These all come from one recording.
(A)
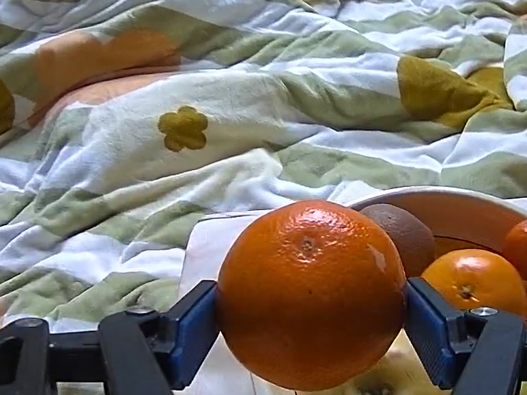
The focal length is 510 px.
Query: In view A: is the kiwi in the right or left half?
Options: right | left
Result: right
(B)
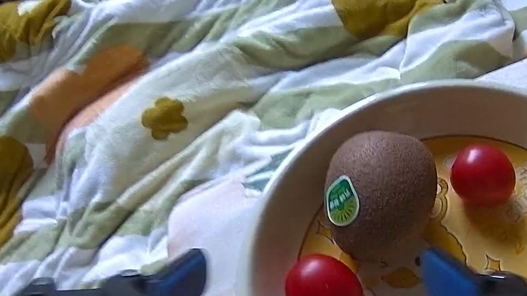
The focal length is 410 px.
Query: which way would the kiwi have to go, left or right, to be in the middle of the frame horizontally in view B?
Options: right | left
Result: left
